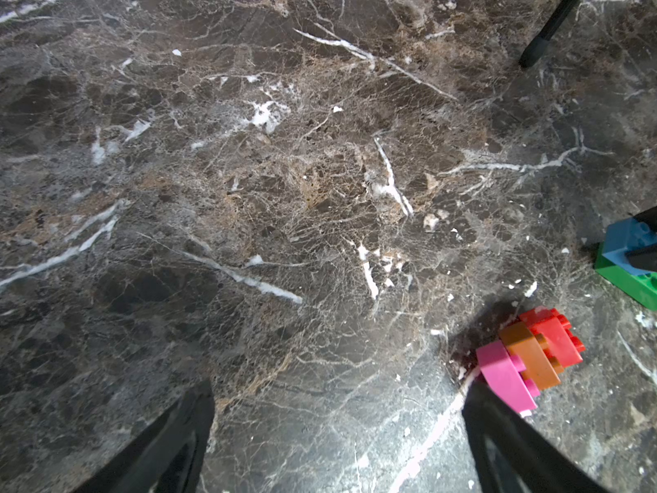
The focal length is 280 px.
Operator: What depth does the camera see point (x=540, y=223) at, in centimeters? Format: JSON
Robot: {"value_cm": 25.5}
Operator: Guess how far the pink brick at (x=500, y=376) is from the lens. Report lengths in centimeters. Format: JSON
Robot: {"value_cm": 18.2}
Operator: For this photo, is the orange brick at (x=530, y=358) or point (x=615, y=264) closer to the camera? Format: JSON
Robot: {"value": "orange brick at (x=530, y=358)"}
Operator: Say how far the pink brick at (x=500, y=376) is from the orange brick at (x=530, y=358). Report lengths in centimeters. Format: JSON
Robot: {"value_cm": 2.4}
Operator: Calculate the distance from point (x=185, y=342) to the red brick at (x=551, y=337). Report lengths in centimeters. Format: JSON
Robot: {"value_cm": 24.5}
Operator: What's the camera's distance to point (x=75, y=328), in centimeters? Format: JSON
Robot: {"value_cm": 16.5}
Operator: Q: distance between point (x=315, y=144) and point (x=257, y=270), in centimeters? Format: JSON
Robot: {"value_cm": 10.7}
Operator: What's the camera's distance to point (x=185, y=342), in centimeters? Format: JSON
Robot: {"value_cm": 17.4}
